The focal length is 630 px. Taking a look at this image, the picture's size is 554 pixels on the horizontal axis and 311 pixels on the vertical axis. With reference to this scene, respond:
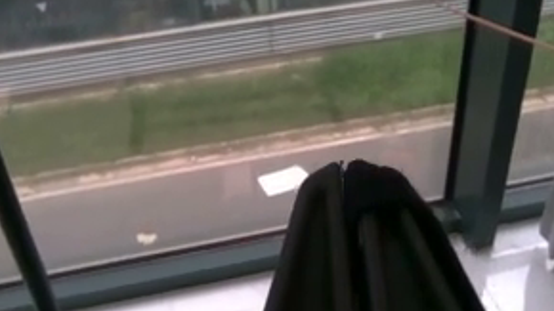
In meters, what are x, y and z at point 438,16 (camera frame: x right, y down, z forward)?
(0.372, -0.319, 1.458)

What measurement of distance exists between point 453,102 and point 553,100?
0.942ft

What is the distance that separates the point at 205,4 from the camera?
1.312m

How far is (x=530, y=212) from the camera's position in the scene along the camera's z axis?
1.768m

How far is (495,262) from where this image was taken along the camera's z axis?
1.651m

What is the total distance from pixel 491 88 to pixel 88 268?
1.110m

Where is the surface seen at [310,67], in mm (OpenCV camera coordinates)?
(77, -200, 1461)

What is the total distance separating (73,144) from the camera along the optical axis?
143.5 cm

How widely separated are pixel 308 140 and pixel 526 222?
0.706m

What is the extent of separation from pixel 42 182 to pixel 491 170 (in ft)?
3.579

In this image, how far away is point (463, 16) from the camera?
146.9cm

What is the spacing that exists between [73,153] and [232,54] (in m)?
0.433

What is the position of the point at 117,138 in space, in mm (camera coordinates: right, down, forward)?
(-367, -37, 1455)

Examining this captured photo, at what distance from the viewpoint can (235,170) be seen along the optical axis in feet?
5.230

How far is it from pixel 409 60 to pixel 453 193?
43.9 centimetres

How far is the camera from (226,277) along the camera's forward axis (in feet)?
5.358

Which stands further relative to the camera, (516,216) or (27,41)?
(516,216)

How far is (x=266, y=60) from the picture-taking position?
1424 millimetres

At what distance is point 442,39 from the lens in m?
1.498
